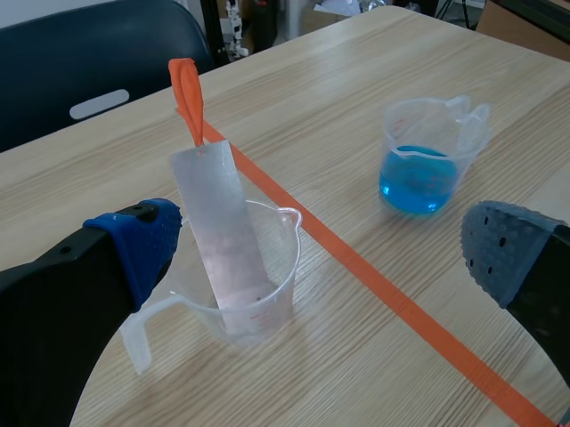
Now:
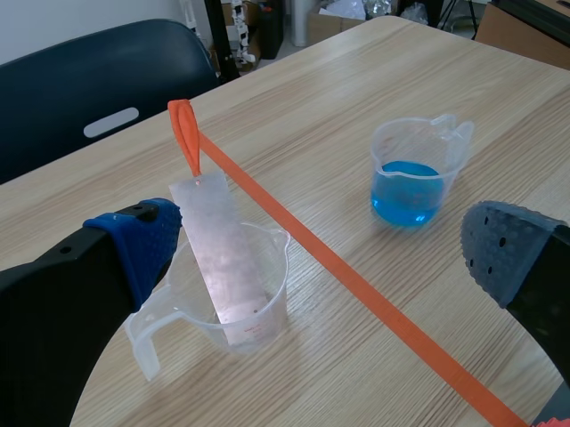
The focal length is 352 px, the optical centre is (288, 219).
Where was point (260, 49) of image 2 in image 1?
[253, 43]
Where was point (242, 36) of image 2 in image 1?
[236, 28]
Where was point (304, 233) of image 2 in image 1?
[308, 219]
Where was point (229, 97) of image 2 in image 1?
[227, 79]
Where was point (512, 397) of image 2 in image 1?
[537, 394]
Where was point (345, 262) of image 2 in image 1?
[353, 250]
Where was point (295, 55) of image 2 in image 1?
[293, 41]
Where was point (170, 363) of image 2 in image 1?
[163, 355]
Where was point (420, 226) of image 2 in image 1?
[432, 213]
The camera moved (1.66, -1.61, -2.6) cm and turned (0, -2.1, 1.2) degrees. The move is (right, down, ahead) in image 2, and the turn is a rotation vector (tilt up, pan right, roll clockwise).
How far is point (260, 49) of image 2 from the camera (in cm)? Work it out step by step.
In image 1: (253, 43)
Lens distortion: small
Without the rotation = (253, 43) rotated by (0, 2.1, -1.2) degrees = (262, 44)
Shift in y = 44 - 49 = -5 px, too small to triangulate
Depth by eye ≈ 233.8 cm
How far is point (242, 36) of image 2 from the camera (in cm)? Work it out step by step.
In image 1: (236, 28)
Lens distortion: small
Without the rotation = (236, 28) rotated by (0, 2.1, -1.2) degrees = (245, 30)
Shift in y = 30 - 36 = -6 px, too small to triangulate
Depth by eye ≈ 200.8 cm
